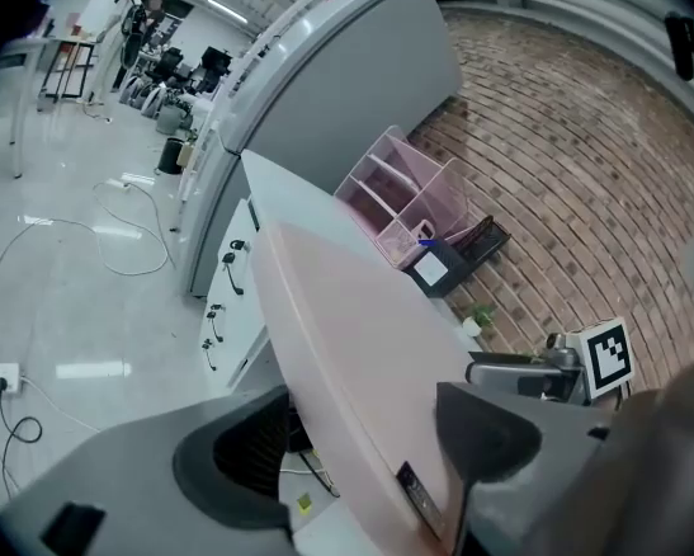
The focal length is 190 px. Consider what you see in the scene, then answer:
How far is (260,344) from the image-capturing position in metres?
0.31

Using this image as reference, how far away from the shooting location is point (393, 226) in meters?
0.44

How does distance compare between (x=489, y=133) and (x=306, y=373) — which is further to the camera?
(x=489, y=133)

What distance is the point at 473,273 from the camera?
573 millimetres

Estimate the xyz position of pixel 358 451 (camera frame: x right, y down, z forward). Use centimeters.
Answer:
(0.3, 5.9, 5.1)

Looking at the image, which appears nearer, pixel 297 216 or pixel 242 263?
pixel 297 216

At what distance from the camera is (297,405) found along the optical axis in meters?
0.08

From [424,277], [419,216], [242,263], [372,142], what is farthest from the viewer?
[372,142]

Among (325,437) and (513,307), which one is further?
(513,307)

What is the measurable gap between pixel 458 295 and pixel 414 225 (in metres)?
0.31

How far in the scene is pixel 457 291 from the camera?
601 mm

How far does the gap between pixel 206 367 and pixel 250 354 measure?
0.42m

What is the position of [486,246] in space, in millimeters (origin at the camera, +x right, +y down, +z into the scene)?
(453, -110, 533)

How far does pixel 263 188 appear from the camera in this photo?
0.27m

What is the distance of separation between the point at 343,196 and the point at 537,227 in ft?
2.11

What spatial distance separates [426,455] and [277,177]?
437 millimetres

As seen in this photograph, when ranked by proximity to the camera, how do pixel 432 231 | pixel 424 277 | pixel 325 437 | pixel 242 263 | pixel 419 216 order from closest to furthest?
1. pixel 325 437
2. pixel 242 263
3. pixel 424 277
4. pixel 419 216
5. pixel 432 231

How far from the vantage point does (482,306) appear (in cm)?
50.0

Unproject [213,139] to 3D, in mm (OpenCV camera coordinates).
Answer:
(-511, -533, 573)

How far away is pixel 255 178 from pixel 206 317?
52.0cm

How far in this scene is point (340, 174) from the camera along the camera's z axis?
718mm

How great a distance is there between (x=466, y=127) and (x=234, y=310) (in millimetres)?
1031

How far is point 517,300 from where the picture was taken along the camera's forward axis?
475 mm
